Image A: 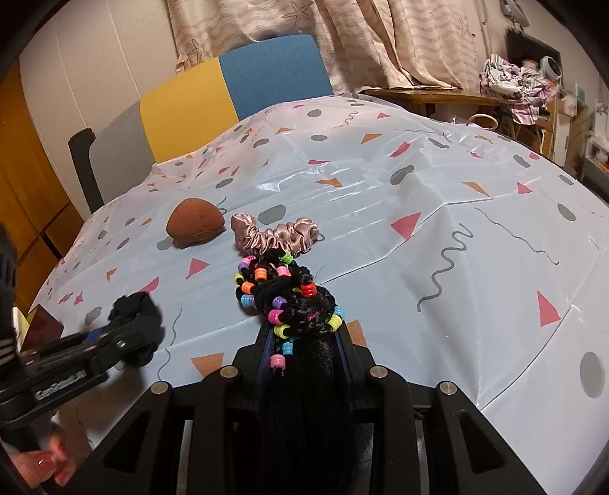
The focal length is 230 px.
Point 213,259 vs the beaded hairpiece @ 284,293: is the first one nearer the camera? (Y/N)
N
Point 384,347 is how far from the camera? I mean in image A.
11.1 centimeters
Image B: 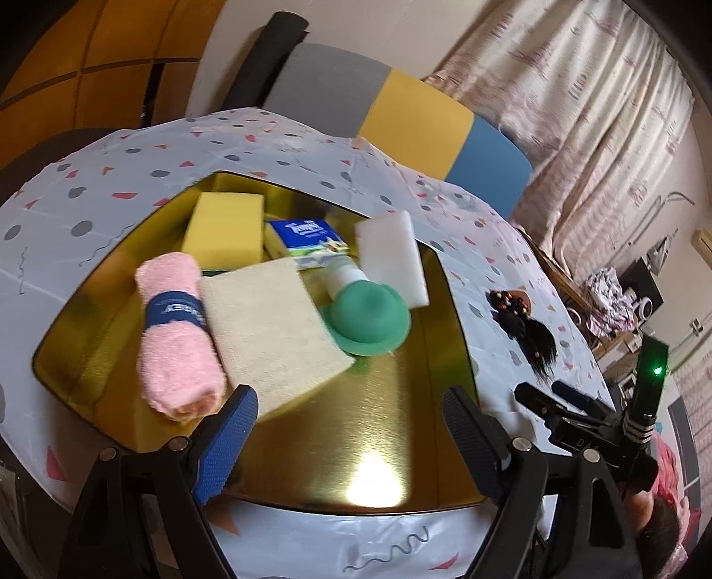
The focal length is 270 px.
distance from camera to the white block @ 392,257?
25.2 centimeters
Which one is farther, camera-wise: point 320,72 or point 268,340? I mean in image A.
point 320,72
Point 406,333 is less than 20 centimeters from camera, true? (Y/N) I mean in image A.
Y
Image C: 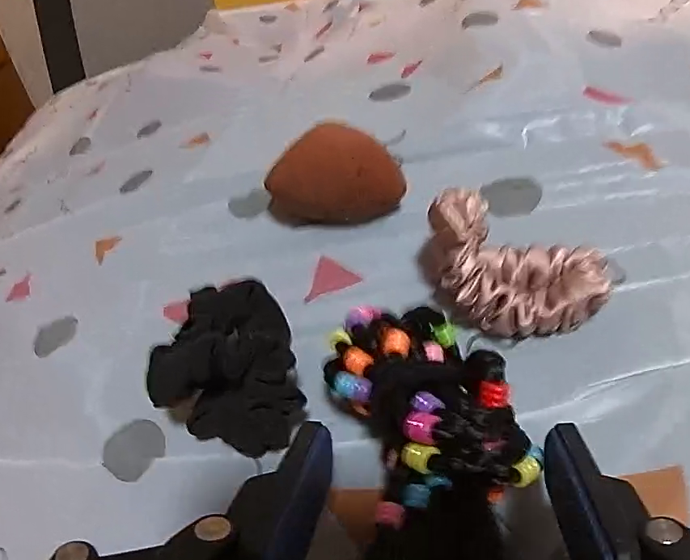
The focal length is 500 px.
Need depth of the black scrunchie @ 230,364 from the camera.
14.8 centimeters
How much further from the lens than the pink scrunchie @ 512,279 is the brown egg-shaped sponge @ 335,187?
5.5 centimeters
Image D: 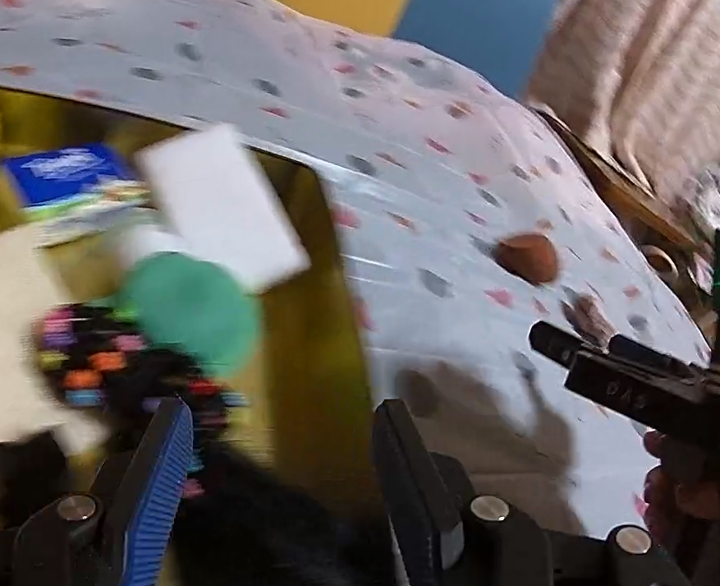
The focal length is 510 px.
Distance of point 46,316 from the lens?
17.7 centimeters
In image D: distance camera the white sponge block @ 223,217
25.4 centimeters
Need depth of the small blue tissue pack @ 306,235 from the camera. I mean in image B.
25.2 centimeters
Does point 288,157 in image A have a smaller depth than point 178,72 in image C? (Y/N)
Y
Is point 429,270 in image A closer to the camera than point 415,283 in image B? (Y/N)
Y
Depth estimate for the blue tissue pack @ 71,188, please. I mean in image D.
22.2 centimeters
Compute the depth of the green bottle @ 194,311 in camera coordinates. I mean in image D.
20.2 centimeters
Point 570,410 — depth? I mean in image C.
13.7 centimeters
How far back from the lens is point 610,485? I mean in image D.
33.7 centimeters
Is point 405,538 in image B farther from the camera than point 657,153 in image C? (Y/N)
N
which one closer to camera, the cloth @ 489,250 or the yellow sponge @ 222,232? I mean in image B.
the yellow sponge
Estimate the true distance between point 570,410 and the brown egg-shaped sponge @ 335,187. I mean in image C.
13.5 centimeters
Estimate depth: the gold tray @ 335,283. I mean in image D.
25.8 centimeters
